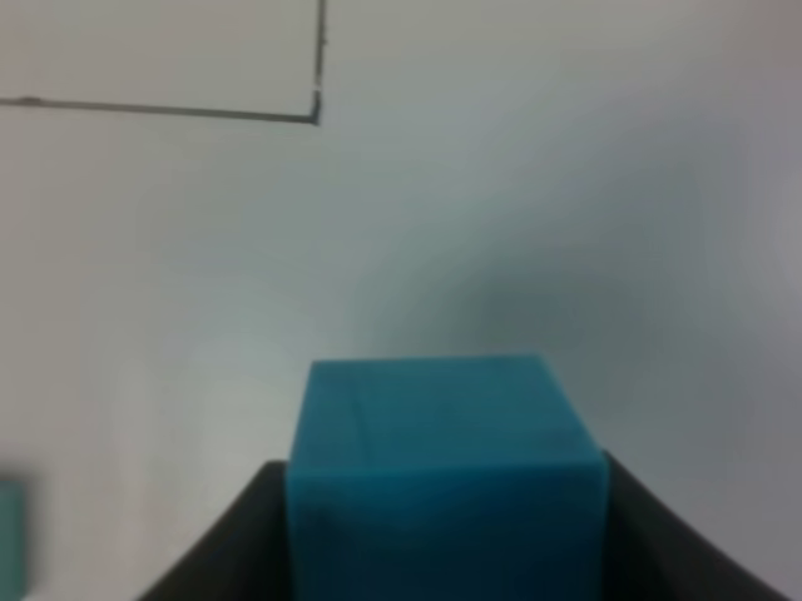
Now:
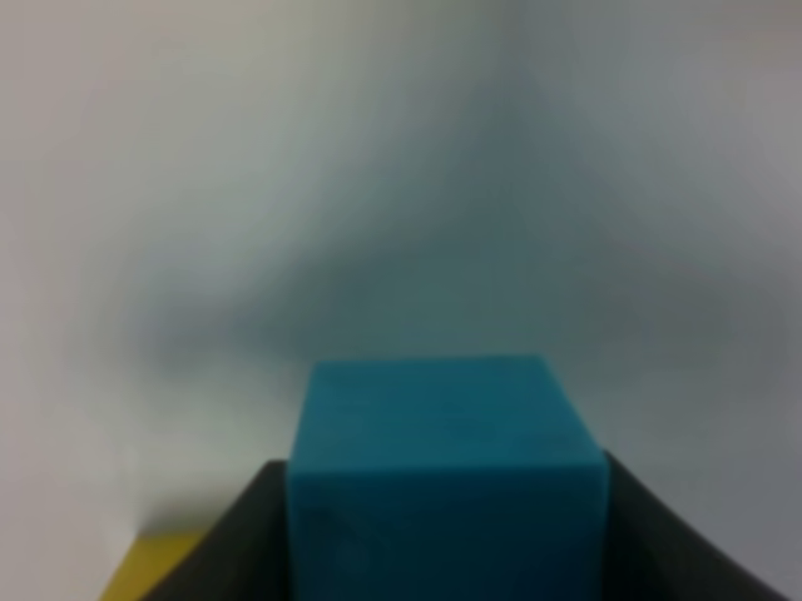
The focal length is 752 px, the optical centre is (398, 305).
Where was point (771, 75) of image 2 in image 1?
[197, 202]
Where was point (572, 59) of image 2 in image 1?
[73, 179]
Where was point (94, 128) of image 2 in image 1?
out of view
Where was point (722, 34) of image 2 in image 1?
[167, 174]
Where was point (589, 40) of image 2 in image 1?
[84, 169]
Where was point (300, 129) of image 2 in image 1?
out of view
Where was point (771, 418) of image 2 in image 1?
[188, 429]
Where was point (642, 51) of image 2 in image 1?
[116, 179]
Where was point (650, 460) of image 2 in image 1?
[105, 450]
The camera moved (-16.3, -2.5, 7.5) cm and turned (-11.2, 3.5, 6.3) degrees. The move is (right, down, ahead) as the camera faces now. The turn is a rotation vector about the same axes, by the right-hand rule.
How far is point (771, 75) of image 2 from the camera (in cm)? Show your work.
Match in image 1: (197, 202)
Lens distortion: small
Corrected for the turn = (197, 202) rotated by (11.2, -3.5, -6.3) degrees = (117, 70)
Parallax in x = 117 - 771 = -654 px
Pixels from centre = 117 - 398 = -281 px
Depth = (focal length * move right - pixels from centre * move ahead) / parallax = (752 * (-16.3) - (-281) * 7.5) / (-654) = (-12257.6 - (-2107.5)) / (-654) = -10150.1 / (-654) = 15.5 cm
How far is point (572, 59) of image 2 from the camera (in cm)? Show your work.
Match in image 1: (73, 179)
Lens distortion: small
Corrected for the turn = (73, 179) rotated by (11.2, -3.5, -6.3) degrees = (-23, 58)
Parallax in x = -23 - 572 = -595 px
Pixels from centre = -23 - 398 = -421 px
Depth = (focal length * move right - pixels from centre * move ahead) / parallax = (752 * (-16.3) - (-421) * 7.5) / (-595) = (-12257.6 - (-3157.5)) / (-595) = -9100.1 / (-595) = 15.3 cm
